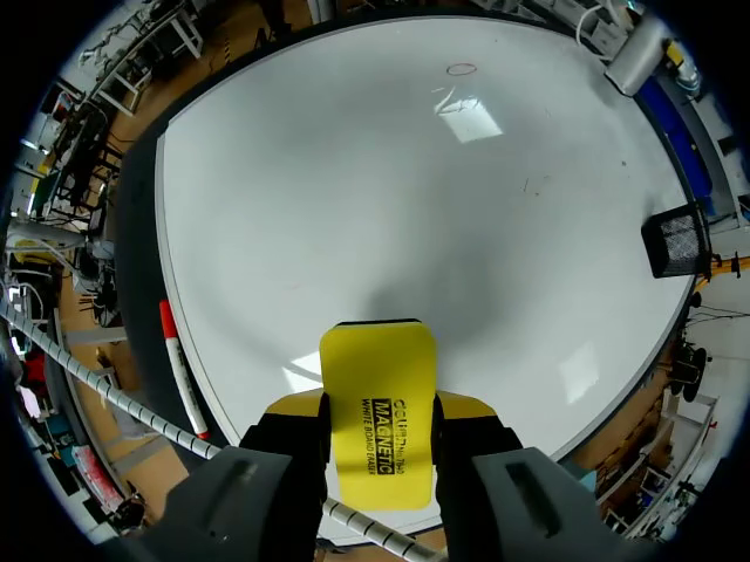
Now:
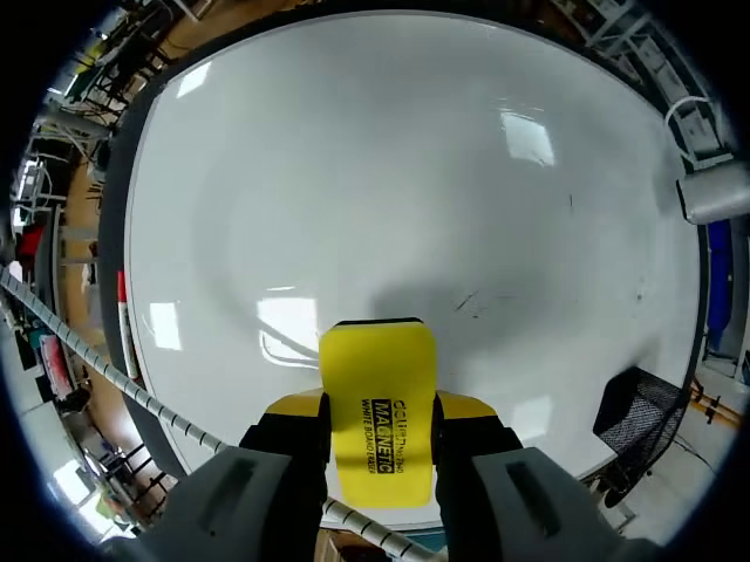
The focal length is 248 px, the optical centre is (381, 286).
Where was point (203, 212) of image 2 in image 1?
[275, 189]
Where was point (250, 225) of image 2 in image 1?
[337, 179]
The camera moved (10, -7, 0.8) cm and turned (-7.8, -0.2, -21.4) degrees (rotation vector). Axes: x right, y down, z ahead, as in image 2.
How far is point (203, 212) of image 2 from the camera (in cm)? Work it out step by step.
Same point in image 1: (275, 189)
Lens distortion: too large to triangulate
Depth ≈ 16.0 cm
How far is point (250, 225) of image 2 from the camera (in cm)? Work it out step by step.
Same point in image 1: (337, 179)
Lens distortion: too large to triangulate
Depth ≈ 16.0 cm
